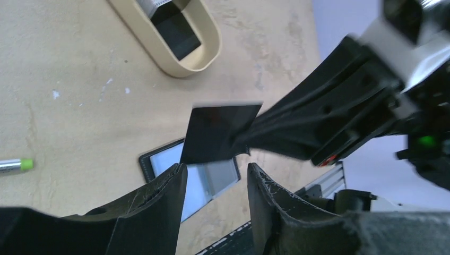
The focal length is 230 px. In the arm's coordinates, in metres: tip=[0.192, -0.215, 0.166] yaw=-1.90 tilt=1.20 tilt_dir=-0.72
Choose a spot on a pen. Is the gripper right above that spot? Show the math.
Pen: at (20, 164)
Going straight down, the gripper lands at: (122, 171)
Error right in the image ≈ -0.088 m
Error up in the image ≈ 0.003 m
Image right, in the arm's axes = (cos(yaw), sin(yaw)) = (cos(-1.90), sin(-1.90)) = (-0.323, -0.946)
Image up, in the arm's axes = (-sin(yaw), cos(yaw)) = (0.946, -0.323)
Move = error right * image right + error up * image up = -0.088 * (-0.323, -0.946) + 0.003 * (0.946, -0.323) = (0.031, 0.082) m
Goal = tip + move = (0.192, -0.215) + (0.031, 0.082) = (0.223, -0.133) m
Distance to move = sqrt(0.031^2 + 0.082^2) = 0.088 m
Lined up (within 0.02 m)? 0.088 >= 0.02, so no
